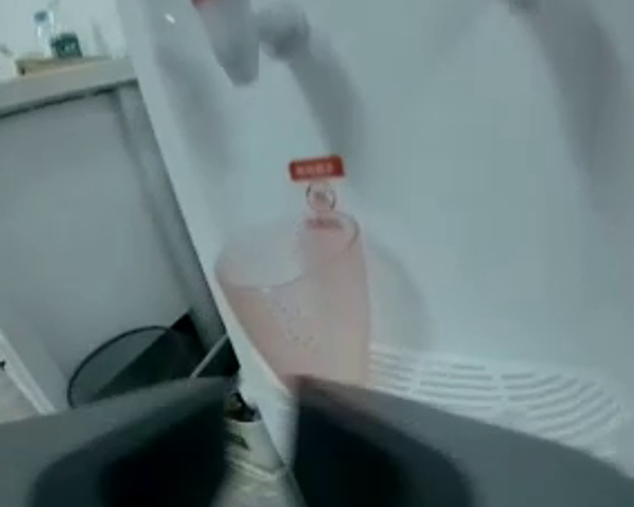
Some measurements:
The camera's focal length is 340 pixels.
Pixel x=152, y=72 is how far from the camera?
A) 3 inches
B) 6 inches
B)
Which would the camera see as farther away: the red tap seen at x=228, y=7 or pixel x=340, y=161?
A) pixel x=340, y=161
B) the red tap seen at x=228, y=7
A)
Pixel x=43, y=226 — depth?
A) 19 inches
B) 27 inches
A)
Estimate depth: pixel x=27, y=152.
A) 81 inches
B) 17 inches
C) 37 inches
B)
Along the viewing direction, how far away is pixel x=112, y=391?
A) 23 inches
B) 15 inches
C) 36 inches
A)
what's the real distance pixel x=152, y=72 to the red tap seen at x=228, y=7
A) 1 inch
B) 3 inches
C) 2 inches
B)
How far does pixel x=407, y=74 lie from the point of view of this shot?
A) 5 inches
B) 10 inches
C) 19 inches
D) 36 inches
A)
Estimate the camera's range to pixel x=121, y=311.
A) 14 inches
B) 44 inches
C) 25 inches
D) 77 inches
C)
